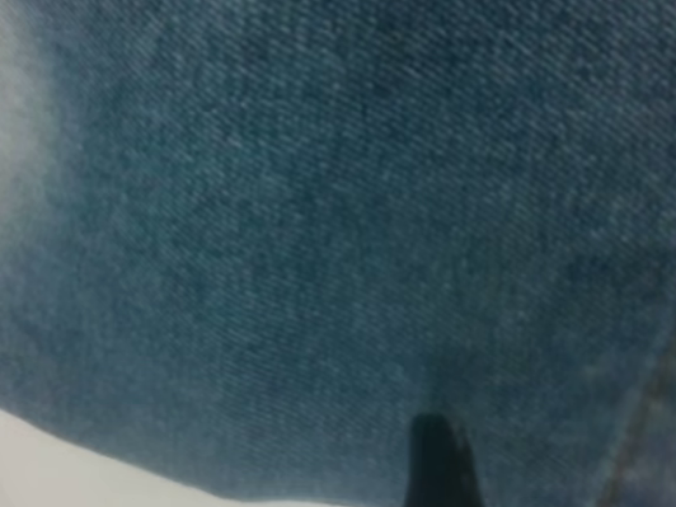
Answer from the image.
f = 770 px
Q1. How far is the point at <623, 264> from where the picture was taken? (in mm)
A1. about 119 mm

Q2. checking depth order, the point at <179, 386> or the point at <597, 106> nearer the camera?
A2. the point at <597, 106>

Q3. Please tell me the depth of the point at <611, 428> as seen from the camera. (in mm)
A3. about 132 mm

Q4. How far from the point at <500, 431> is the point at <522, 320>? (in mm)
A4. about 23 mm

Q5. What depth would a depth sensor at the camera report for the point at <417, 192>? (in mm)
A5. about 121 mm

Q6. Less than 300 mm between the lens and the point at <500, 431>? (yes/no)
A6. yes

